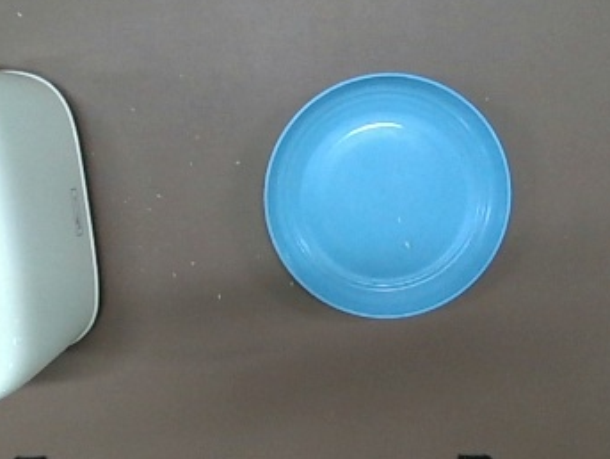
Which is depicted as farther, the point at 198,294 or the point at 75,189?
the point at 198,294

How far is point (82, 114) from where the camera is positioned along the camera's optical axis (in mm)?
568

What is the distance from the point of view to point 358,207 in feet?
1.88

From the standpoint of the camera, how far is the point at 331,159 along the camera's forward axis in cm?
56.4

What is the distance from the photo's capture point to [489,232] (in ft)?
1.85

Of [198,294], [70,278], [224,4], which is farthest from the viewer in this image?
[198,294]

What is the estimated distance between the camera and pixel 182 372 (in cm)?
60.4

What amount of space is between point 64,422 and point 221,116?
304mm

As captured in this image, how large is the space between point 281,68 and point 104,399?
0.33m

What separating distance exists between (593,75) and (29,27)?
46.5 cm

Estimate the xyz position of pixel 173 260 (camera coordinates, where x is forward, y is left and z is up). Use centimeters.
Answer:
(58.8, 11.2, -2.6)

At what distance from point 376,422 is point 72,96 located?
381 millimetres

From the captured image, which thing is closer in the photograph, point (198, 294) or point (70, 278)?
point (70, 278)

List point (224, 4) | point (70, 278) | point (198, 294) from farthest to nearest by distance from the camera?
1. point (198, 294)
2. point (224, 4)
3. point (70, 278)

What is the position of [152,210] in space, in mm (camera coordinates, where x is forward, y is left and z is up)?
(581, 129, 16)

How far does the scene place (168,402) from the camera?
1.996ft

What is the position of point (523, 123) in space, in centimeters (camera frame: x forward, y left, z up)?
(56.9, -18.1, 8.8)

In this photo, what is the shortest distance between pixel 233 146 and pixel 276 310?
14.4 centimetres

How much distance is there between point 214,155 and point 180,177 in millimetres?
34

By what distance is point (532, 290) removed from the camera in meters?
0.59

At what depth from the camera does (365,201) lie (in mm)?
571

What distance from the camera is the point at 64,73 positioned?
56.3 cm

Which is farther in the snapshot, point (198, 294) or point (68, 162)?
point (198, 294)
